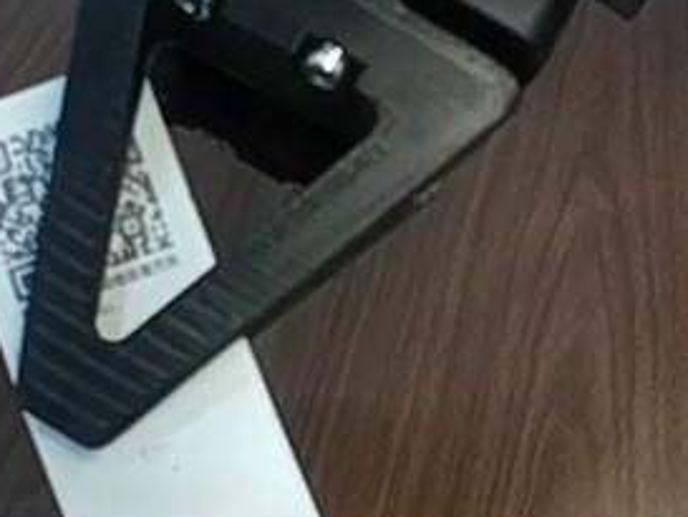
Measure how far the point at 467,450 and the point at 527,278 are from each other. (Unit: m) Tell me briefly.
0.085 m or so.

Any idea how far the point at 432,278 is from the point at 585,313? (Unit: m) Tell me briefly.
0.066 m or so.

is the camera less than 0.07 m away from the point at 97,498
no

